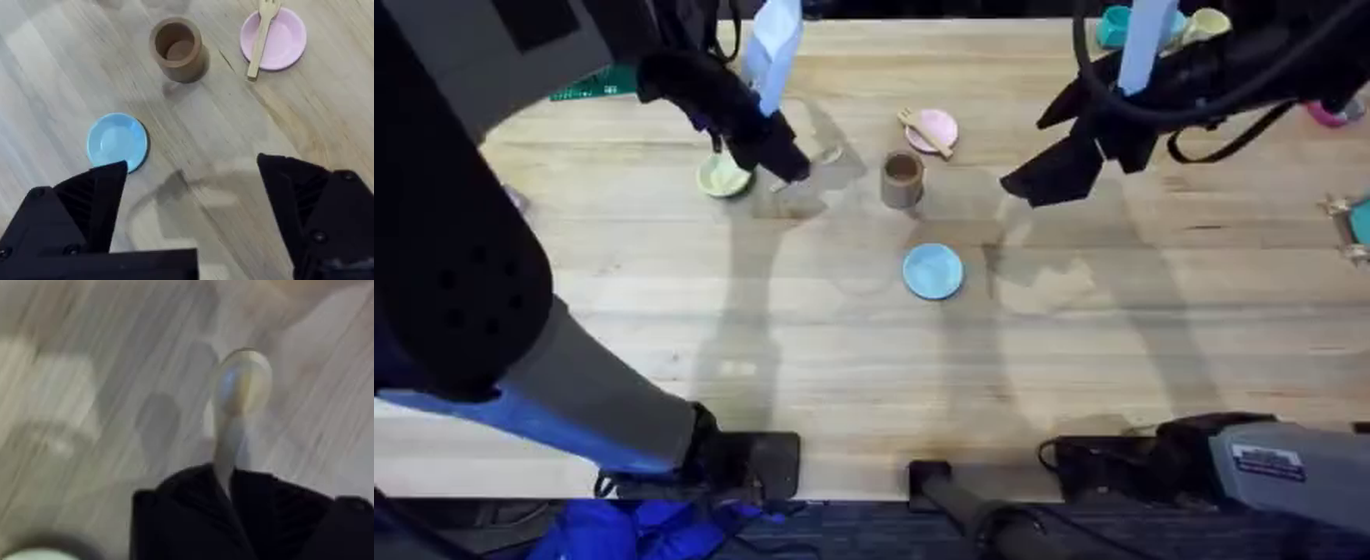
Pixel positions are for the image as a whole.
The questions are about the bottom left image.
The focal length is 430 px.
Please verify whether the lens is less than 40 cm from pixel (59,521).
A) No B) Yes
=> B) Yes
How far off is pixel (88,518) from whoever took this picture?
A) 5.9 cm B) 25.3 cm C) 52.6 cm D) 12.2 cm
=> B) 25.3 cm
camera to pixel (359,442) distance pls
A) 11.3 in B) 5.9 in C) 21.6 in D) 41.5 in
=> A) 11.3 in
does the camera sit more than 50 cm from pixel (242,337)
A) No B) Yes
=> A) No
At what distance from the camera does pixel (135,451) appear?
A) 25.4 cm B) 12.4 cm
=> A) 25.4 cm
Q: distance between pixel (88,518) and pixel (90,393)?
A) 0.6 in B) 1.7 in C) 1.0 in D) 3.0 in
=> D) 3.0 in
